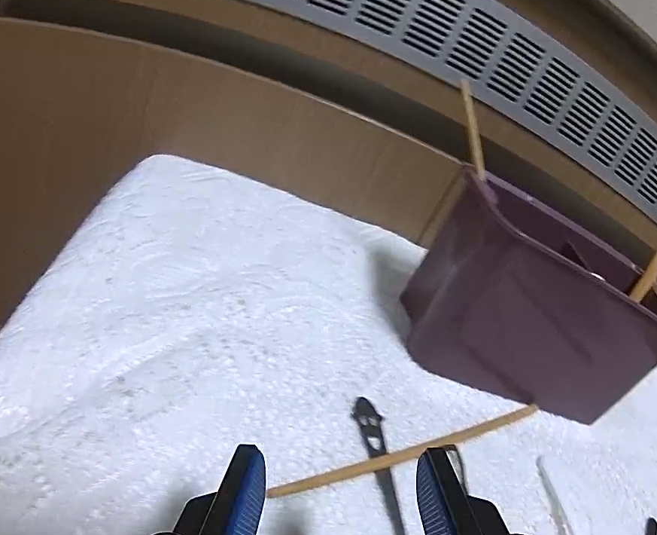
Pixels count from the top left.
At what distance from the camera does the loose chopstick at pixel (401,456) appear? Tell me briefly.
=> Maybe 20.7 cm.
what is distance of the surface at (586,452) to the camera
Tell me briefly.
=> Around 27.4 cm.
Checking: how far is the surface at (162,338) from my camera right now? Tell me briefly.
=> About 20.7 cm.
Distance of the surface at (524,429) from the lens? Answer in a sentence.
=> That's 26.7 cm.
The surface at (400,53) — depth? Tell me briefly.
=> Roughly 32.4 cm from the viewpoint.
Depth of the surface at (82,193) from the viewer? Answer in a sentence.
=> It's about 38.1 cm away.
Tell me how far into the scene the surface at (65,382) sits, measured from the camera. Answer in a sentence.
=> That's 16.5 cm.
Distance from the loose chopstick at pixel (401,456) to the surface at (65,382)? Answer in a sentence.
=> The distance is about 15.7 cm.
